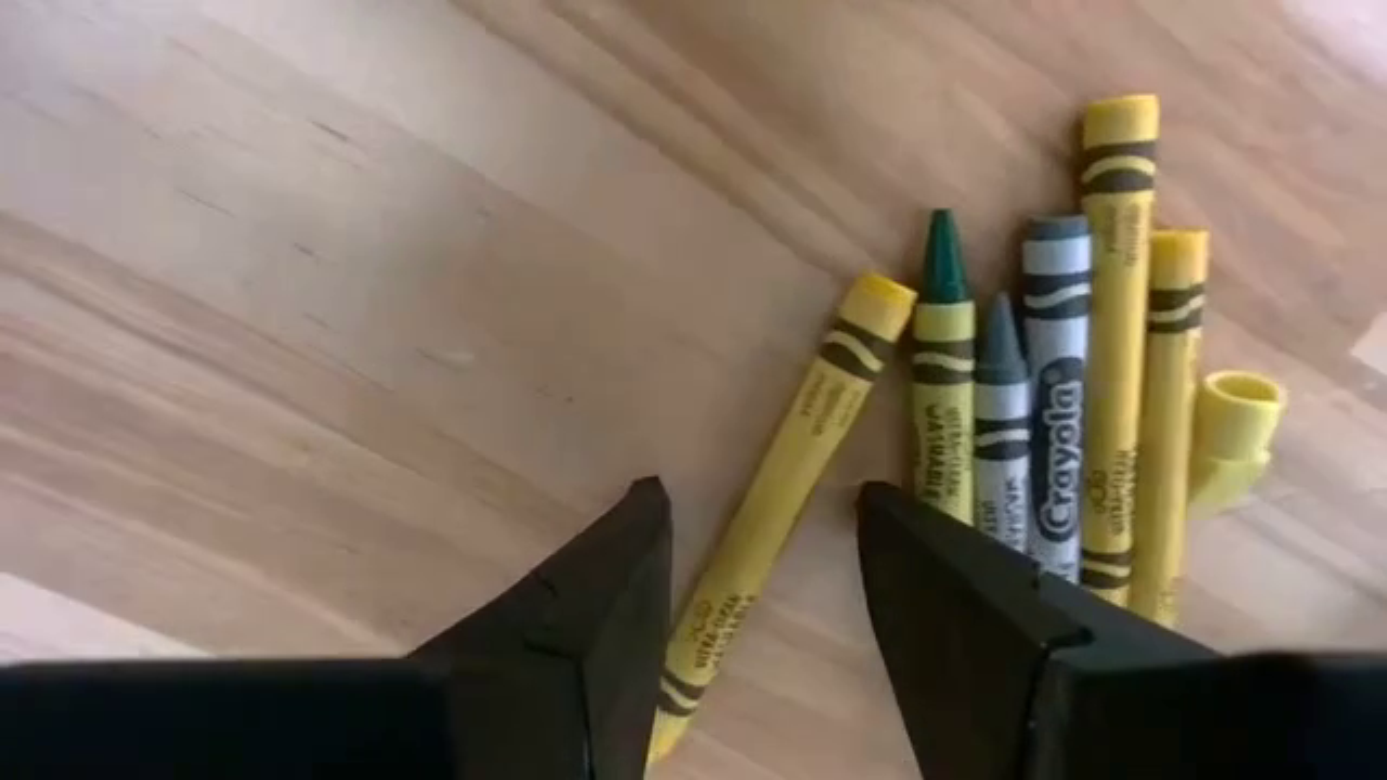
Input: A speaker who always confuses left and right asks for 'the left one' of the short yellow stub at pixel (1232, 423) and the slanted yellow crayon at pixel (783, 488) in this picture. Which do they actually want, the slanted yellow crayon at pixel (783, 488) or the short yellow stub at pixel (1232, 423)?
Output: the short yellow stub
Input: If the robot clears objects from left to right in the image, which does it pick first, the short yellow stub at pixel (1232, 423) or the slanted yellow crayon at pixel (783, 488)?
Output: the slanted yellow crayon
